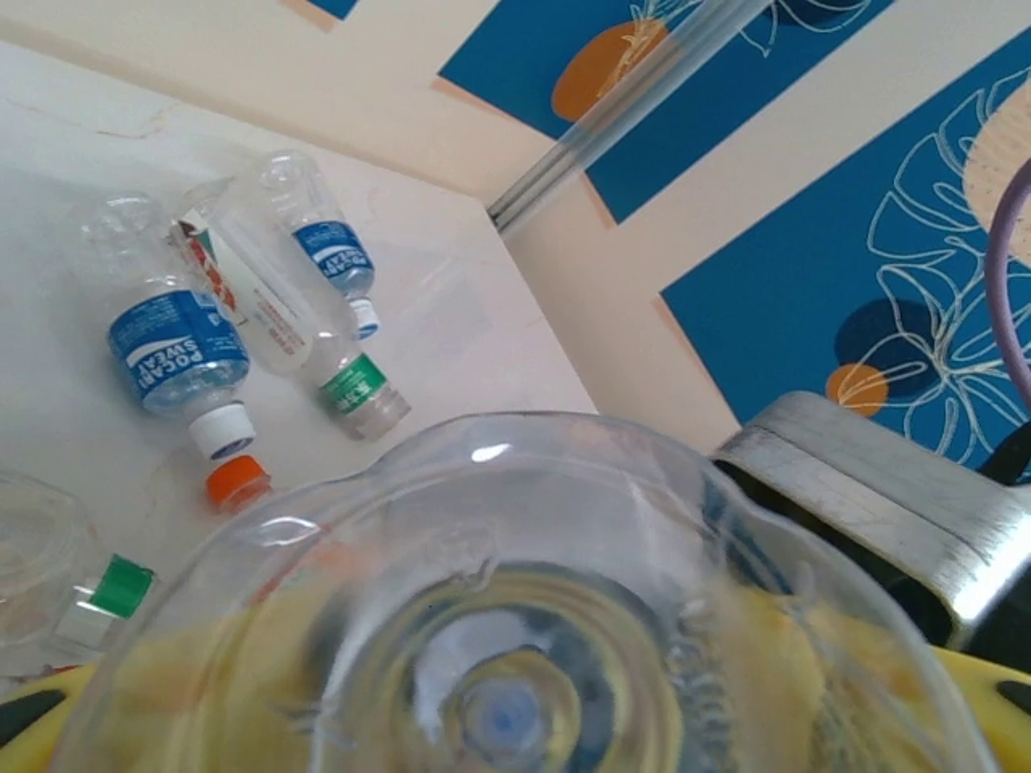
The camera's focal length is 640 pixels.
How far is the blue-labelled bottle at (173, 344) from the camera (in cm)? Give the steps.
Real size ~ 15.6 cm
Edge pixels: (92, 206), (237, 451)
Apparent size = sqrt((237 - 92)**2 + (451 - 206)**2) = 285 px
Distance from the camera = focal length * real size / apparent size = 640 * 15.6 / 285 = 35.0 cm
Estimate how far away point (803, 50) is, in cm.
72.8
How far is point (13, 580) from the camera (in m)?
0.241
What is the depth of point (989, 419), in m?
0.642
